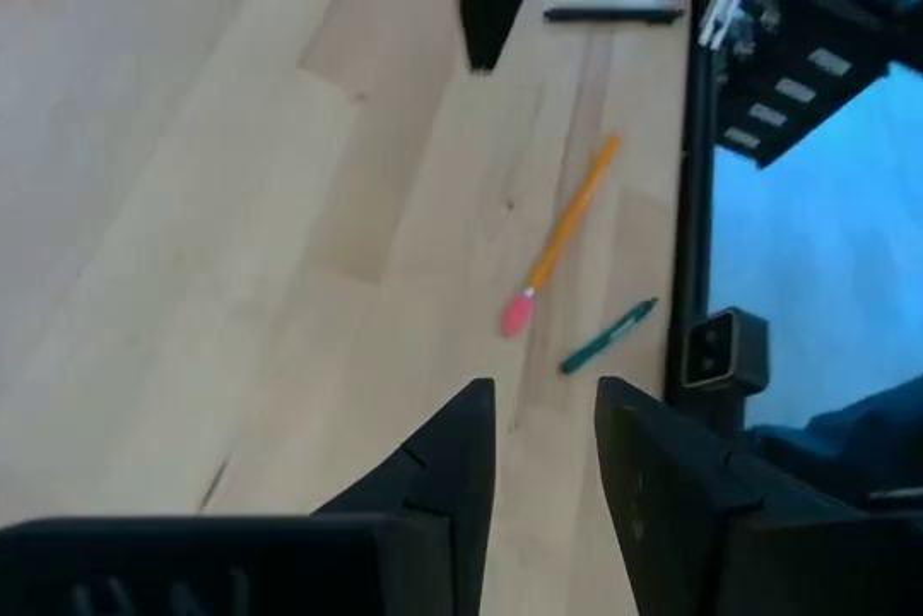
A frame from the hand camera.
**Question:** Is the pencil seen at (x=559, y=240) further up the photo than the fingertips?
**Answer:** Yes.

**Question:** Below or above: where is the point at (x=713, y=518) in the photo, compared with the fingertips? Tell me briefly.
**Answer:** The point at (x=713, y=518) appears below the fingertips in the photo.

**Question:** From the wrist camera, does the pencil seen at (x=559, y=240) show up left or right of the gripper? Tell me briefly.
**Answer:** right

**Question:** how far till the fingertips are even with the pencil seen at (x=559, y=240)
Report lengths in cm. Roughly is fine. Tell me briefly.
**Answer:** Still 27 centimetres.

